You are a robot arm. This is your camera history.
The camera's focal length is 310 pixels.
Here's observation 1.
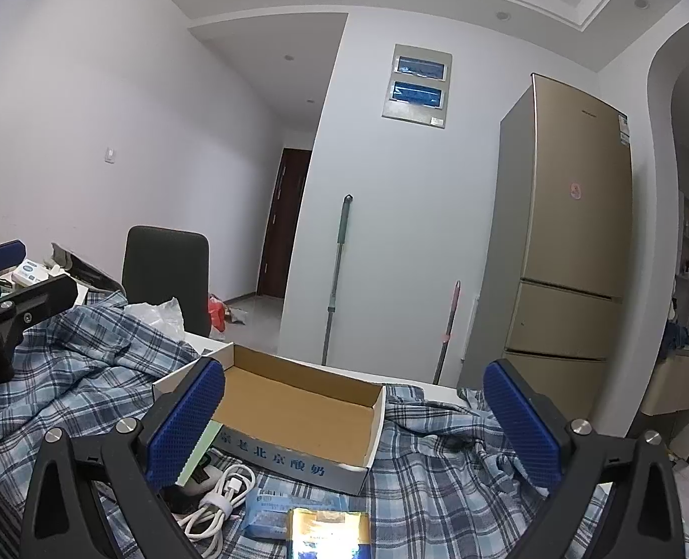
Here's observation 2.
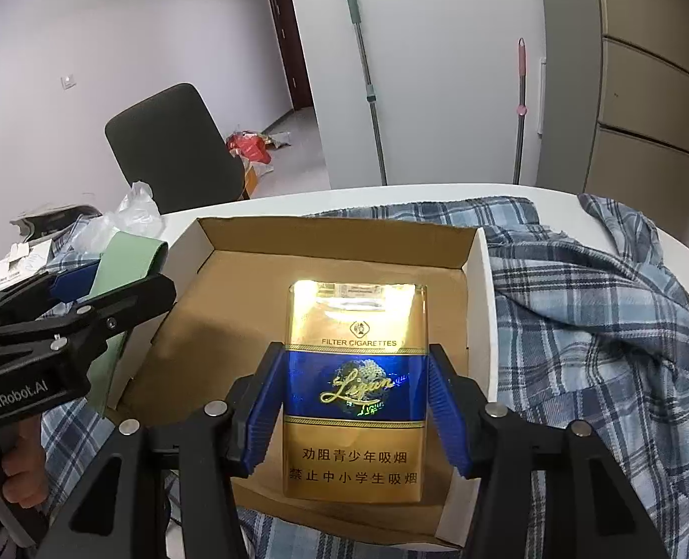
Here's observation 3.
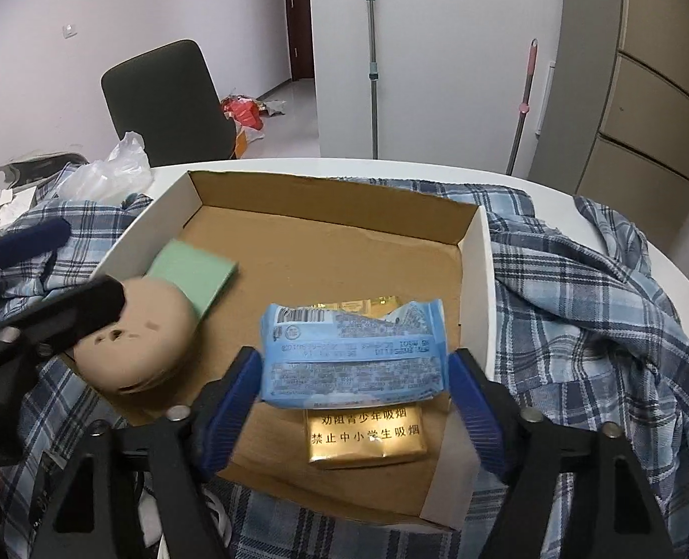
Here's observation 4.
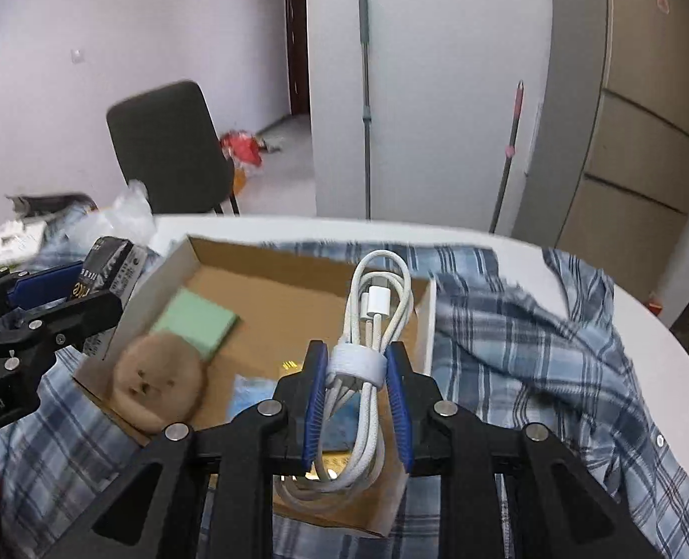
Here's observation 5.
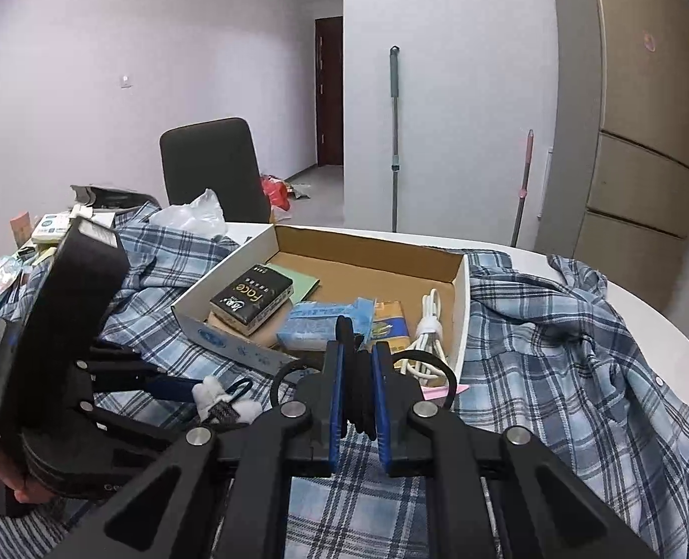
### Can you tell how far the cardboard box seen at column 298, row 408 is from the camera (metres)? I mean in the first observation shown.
0.38

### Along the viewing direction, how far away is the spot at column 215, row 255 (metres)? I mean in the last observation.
0.36

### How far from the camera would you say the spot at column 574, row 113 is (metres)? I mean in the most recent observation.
0.74

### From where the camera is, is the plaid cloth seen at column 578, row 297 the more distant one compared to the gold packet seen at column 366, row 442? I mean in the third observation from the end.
Yep

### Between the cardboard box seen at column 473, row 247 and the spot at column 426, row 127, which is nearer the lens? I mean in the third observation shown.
cardboard box seen at column 473, row 247

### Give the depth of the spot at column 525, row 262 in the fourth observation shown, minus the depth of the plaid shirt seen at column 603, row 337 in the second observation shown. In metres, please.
0.18

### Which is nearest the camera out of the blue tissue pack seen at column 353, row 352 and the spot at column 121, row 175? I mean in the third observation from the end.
blue tissue pack seen at column 353, row 352

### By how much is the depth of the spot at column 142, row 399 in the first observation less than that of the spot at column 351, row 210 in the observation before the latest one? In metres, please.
1.13

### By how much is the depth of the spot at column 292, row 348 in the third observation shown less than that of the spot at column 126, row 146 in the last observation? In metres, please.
1.24

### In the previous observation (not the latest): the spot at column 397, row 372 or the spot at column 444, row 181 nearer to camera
spot at column 397, row 372

